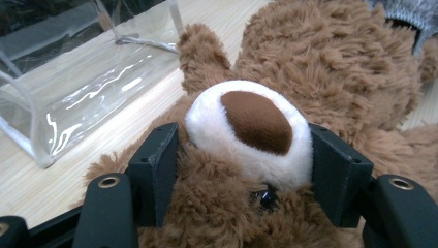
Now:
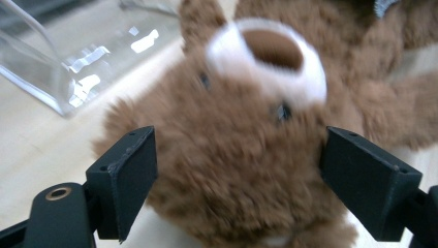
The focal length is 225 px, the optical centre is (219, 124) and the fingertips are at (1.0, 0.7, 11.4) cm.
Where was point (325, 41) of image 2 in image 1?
[327, 90]
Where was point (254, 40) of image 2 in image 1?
[236, 111]
